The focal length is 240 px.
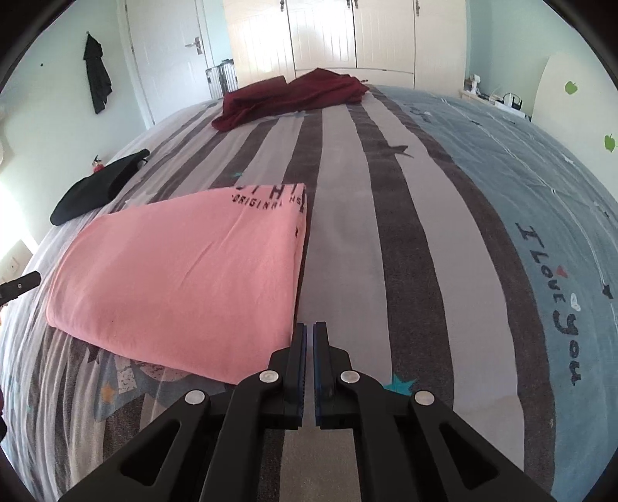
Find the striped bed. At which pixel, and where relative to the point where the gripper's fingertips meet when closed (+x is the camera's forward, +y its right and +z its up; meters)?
(386, 251), offset (0.053, 0.060, 0.050)

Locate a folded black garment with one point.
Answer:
(97, 189)

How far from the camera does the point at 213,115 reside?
0.570 m

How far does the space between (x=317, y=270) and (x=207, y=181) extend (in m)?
0.223

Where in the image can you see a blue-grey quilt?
(541,193)

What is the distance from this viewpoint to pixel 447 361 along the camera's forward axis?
0.404ft

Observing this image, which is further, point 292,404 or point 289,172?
point 289,172

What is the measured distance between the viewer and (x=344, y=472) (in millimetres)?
91

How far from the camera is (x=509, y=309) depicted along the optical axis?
0.443 feet

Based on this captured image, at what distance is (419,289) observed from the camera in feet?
0.518

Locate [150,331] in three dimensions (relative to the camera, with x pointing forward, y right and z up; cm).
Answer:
(13.1, -10.8, -4.3)

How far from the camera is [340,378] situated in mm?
76

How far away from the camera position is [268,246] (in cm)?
16.6

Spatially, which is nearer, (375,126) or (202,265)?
(202,265)

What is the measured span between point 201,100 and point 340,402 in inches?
99.00

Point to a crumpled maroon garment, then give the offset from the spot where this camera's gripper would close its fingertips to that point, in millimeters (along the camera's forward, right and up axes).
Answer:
[294, 95], offset (365, -40, 481)

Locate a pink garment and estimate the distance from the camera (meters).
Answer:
[185, 278], 0.156 meters

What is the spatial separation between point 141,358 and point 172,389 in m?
0.030

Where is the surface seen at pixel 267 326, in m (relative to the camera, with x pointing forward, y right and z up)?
(0.130, -0.024, -0.033)

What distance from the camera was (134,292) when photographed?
149 millimetres

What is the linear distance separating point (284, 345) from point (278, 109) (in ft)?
1.804
